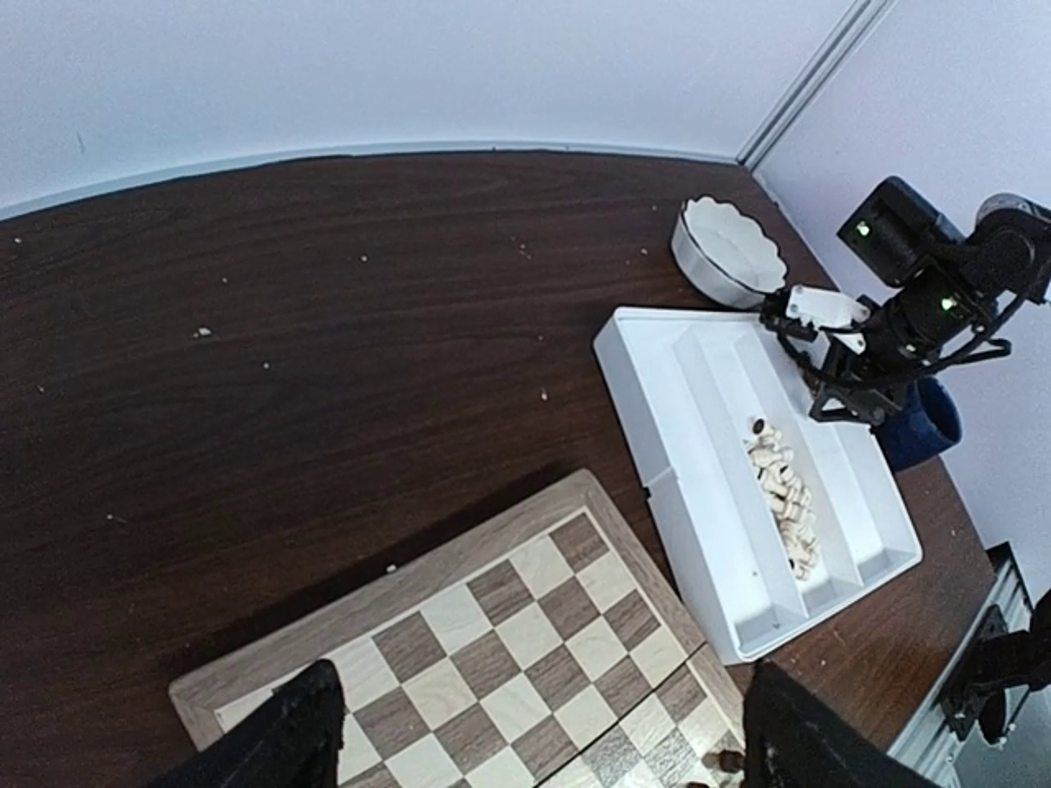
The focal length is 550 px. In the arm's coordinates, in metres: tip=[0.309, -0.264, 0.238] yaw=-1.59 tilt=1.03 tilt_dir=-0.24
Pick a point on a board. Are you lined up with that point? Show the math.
Board: pixel (498, 657)
Going straight down, the gripper lands at: (407, 707)
Error right in the image ≈ 0.047 m
Error up in the image ≈ 0.032 m
Image right, in the arm's axes = (cos(yaw), sin(yaw)) = (cos(-1.59), sin(-1.59)) = (-0.019, -1.000)
Image up, in the arm's axes = (-sin(yaw), cos(yaw)) = (1.000, -0.019)
Move = error right * image right + error up * image up = 0.047 * (-0.019, -1.000) + 0.032 * (1.000, -0.019) = (0.031, -0.048) m
Target = tip + move = (0.309, -0.264) + (0.031, -0.048) = (0.340, -0.312) m
Distance to move = sqrt(0.031^2 + (-0.048)^2) = 0.057 m
Lined up (within 0.02 m)? 0.057 >= 0.02, so no
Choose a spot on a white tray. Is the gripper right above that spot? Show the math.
White tray: pixel (692, 376)
Going straight down, the gripper lands at: (407, 707)
Error right in the image ≈ 0.211 m
Error up in the image ≈ 0.270 m
Image right, in the arm's axes = (cos(yaw), sin(yaw)) = (cos(-1.59), sin(-1.59)) = (-0.019, -1.000)
Image up, in the arm's axes = (-sin(yaw), cos(yaw)) = (1.000, -0.019)
Move = error right * image right + error up * image up = 0.211 * (-0.019, -1.000) + 0.270 * (1.000, -0.019) = (0.266, -0.216) m
Target = tip + move = (0.309, -0.264) + (0.266, -0.216) = (0.575, -0.480) m
Distance to move = sqrt(0.266^2 + (-0.216)^2) = 0.343 m
Lined up (within 0.02 m)? 0.343 >= 0.02, so no
